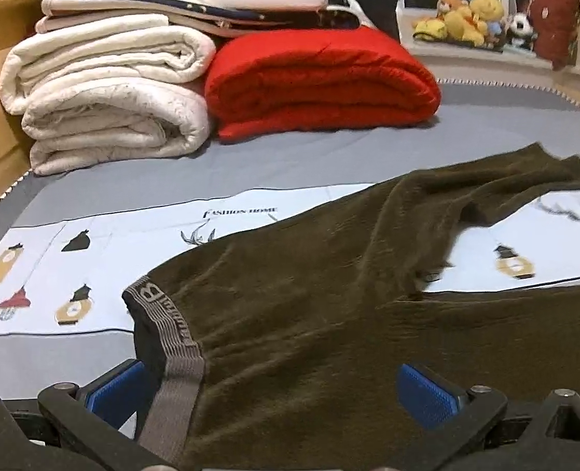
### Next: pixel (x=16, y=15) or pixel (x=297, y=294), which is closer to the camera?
pixel (x=297, y=294)

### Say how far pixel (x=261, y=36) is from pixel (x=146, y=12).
~11.9 in

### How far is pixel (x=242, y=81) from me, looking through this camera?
~33.3 in

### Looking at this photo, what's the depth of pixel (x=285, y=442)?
~11.3 in

